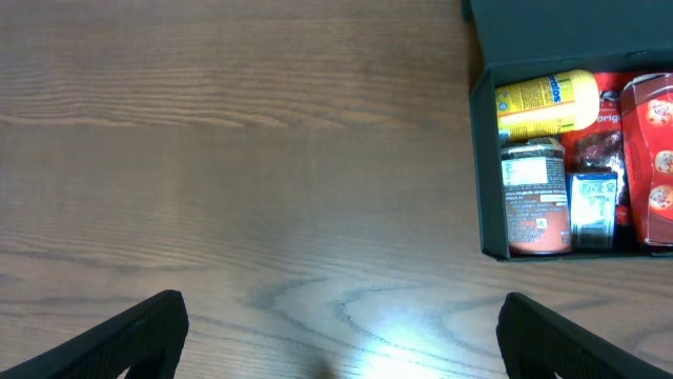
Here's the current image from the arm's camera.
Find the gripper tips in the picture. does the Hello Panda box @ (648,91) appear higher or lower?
The Hello Panda box @ (648,91) is higher in the picture.
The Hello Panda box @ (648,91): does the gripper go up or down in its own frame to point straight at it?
It's up in the gripper's frame.
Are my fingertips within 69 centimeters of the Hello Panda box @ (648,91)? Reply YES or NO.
YES
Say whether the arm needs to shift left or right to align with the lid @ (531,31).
Pretty sure it's right.
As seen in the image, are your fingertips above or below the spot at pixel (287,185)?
In the image, the fingertips are below the spot at pixel (287,185).
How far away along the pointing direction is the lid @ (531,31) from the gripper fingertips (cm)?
28.6 centimeters in the pointing direction.
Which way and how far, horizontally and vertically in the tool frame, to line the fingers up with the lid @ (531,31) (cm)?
It's 18.4 centimeters to the right and 6.6 centimeters up in the gripper's frame.
